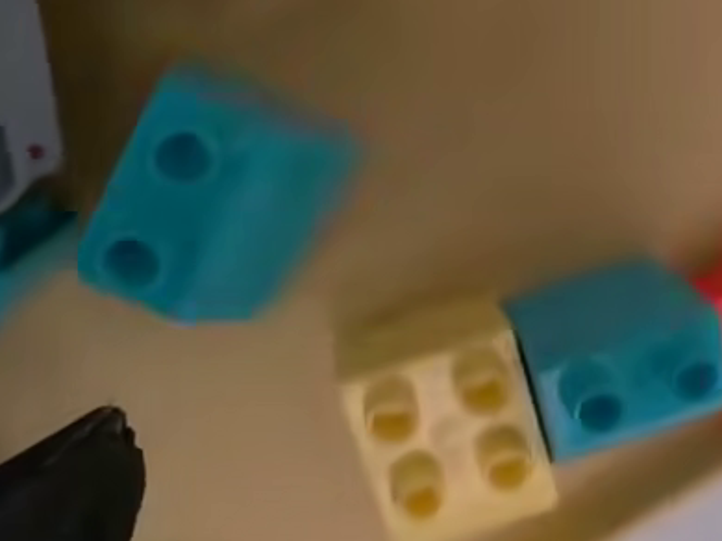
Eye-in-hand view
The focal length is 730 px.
jaw tips to the pale yellow block forward along the approach axis: 2.6 centimeters
end effector lateral offset to the pale yellow block: Left by 0.2 centimeters
